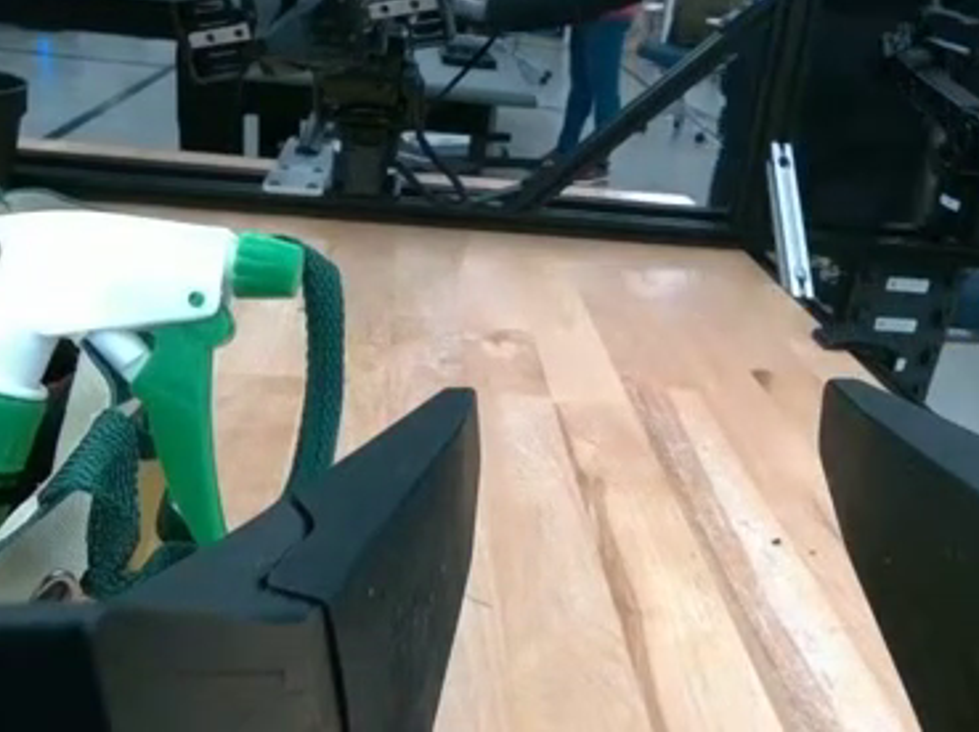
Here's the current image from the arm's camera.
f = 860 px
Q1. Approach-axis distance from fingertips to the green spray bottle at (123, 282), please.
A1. approximately 7.3 cm

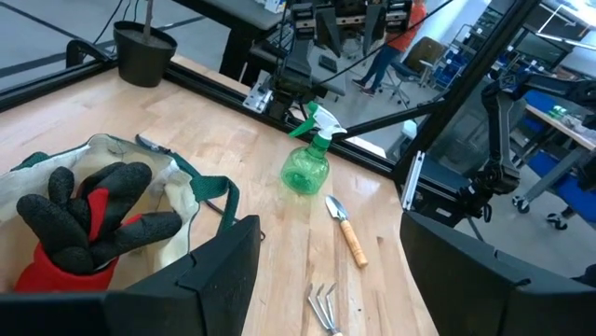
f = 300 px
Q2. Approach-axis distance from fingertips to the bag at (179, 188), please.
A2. approximately 16.5 cm

